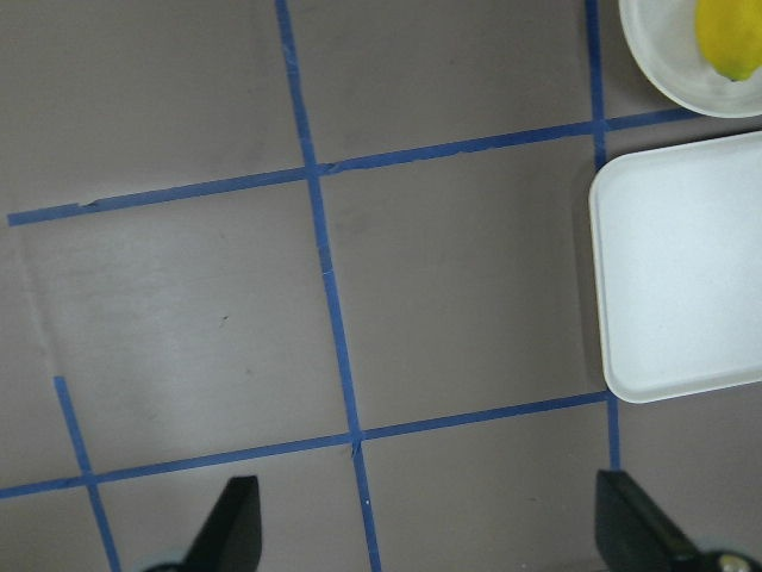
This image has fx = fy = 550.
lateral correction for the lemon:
right
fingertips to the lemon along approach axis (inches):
10.0
